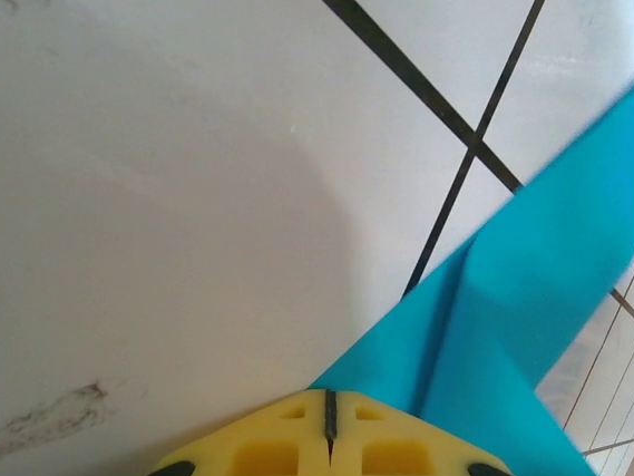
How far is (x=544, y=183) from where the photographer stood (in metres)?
0.127

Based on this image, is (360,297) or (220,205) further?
(360,297)

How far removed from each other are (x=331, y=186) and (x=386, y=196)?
15mm

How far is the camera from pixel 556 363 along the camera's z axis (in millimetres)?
193

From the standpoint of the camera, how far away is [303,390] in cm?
8.8

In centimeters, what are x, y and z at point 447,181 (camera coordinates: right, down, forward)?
(2.9, -1.3, 9.9)

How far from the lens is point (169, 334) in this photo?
65 millimetres

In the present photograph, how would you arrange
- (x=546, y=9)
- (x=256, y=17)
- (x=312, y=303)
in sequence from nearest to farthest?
(x=256, y=17)
(x=312, y=303)
(x=546, y=9)

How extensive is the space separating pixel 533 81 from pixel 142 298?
104 millimetres

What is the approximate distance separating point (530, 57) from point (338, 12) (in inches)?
2.45

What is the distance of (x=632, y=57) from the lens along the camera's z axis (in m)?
0.145

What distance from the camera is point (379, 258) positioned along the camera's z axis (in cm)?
9.1

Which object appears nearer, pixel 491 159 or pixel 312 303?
pixel 312 303

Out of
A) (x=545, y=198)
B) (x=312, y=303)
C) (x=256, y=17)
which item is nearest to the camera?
(x=256, y=17)

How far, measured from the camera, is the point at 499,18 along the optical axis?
0.093 metres

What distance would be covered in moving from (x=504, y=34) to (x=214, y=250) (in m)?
0.079

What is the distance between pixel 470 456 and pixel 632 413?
1.447 feet

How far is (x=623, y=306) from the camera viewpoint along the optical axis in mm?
243

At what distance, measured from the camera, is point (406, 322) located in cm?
10.3

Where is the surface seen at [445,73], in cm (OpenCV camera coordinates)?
(2.5, -3.3, 8.7)

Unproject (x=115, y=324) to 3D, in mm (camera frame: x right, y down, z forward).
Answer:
(-27, 12, 59)

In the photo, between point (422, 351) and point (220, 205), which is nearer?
point (220, 205)

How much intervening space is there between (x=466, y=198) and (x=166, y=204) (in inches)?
2.87
